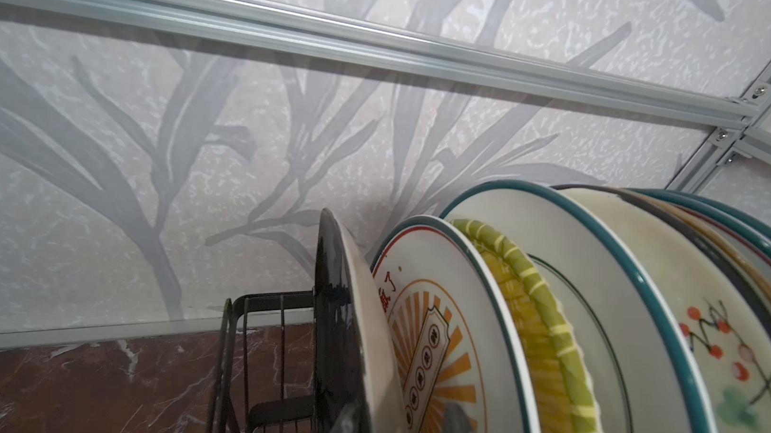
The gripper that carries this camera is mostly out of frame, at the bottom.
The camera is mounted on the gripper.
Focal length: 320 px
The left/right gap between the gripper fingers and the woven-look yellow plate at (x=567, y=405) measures five centimetres to the right.
